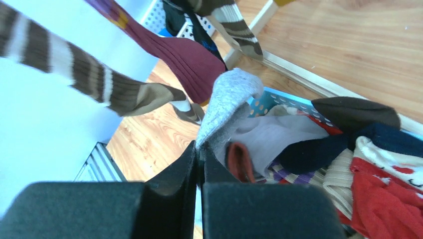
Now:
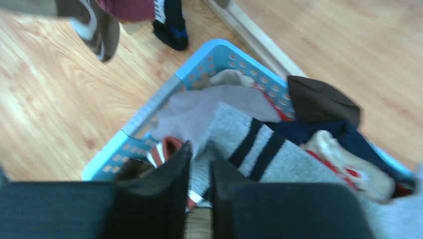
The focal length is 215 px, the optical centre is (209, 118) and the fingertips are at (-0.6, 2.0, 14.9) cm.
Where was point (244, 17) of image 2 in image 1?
[280, 60]
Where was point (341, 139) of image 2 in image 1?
[375, 141]
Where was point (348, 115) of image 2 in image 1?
[379, 117]
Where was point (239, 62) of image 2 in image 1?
[280, 99]
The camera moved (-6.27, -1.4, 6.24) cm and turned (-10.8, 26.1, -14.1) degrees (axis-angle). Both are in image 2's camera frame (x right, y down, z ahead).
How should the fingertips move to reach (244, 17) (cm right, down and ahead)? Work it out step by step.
In image 1: (280, 60)
Lens distortion: small
With the camera's turn undone = (280, 60) rotated by (10.8, -26.1, 14.1) degrees = (198, 26)
Shift in x = 198 - 244 = -46 px
Pixels from centre = 198 - 209 = -11 px
Depth = (focal length × move right - pixels from centre × move ahead) / shift = (215 × (-6.27) - (-11) × 6.24) / (-46) = (-1348.05 - (-68.64)) / (-46) = -1279.41 / (-46) = 27.8 cm
Right of the camera ≈ 4.6 cm
Down from the camera ≈ -13.2 cm
Offset = (right, down, depth) - fingertips = (4.6, -13.2, 27.8) - (-0.6, 2.0, 14.9) = (5.2, -15.2, 12.9) cm
Is that point where the fingertips would close? no
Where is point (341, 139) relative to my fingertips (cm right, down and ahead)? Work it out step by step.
In image 1: (375, 141)
Lens distortion: small
With the camera's turn undone = (375, 141) rotated by (10.8, -26.1, 14.1) degrees = (249, 121)
Shift in x = 249 - 341 = -92 px
Pixels from centre = 249 - 209 = 40 px
Depth = (focal length × move right - pixels from centre × move ahead) / shift = (215 × (-6.27) - 40 × 6.24) / (-92) = (-1348.05 - 249.6) / (-92) = -1597.65 / (-92) = 17.4 cm
Right of the camera = (x - centre x) × depth / focal length = (341 - 209) × 17.4 / 215 = 10.7 cm
Down from the camera = (y - centre y) × depth / focal length = (139 - 118) × 17.4 / 215 = 1.7 cm
Offset = (right, down, depth) - fingertips = (10.7, 1.7, 17.4) - (-0.6, 2.0, 14.9) = (11.3, -0.3, 2.5) cm
Is that point where the fingertips would close? no
